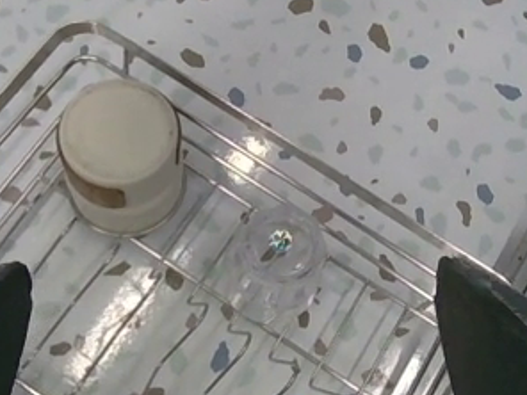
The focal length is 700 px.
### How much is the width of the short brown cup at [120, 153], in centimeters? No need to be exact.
7 centimeters.

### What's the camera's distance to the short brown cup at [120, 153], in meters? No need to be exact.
0.38 meters.

